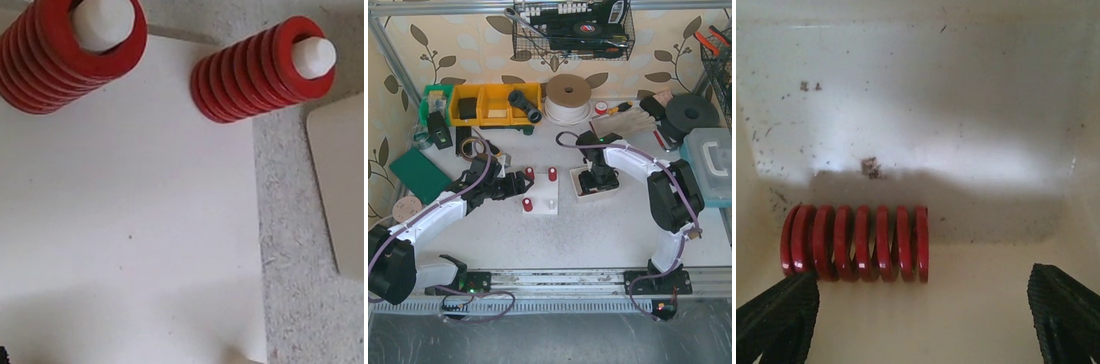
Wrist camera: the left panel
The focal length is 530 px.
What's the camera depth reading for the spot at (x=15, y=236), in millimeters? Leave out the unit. 180
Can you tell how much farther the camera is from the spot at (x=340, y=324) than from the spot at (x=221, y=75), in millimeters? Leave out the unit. 75
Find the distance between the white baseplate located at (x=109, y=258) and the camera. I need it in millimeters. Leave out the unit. 199
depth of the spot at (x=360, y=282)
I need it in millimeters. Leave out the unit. 280
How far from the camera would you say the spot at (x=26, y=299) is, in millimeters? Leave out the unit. 181
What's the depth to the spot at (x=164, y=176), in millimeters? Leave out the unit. 215
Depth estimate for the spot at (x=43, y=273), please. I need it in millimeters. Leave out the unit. 185
